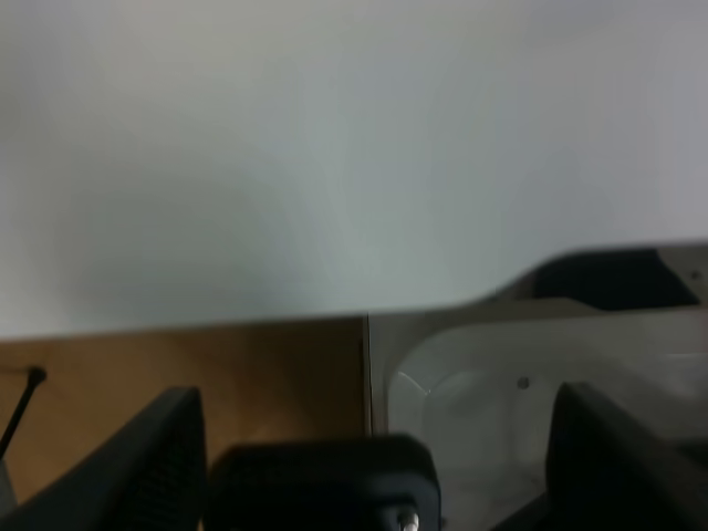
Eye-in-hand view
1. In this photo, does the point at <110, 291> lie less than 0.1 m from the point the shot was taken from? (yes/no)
No
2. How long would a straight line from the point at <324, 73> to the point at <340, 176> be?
0.037 m
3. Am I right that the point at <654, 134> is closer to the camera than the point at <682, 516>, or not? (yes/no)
No
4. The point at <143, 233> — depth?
0.254 m
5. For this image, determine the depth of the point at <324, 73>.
0.237 m
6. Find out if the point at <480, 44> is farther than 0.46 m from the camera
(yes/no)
No
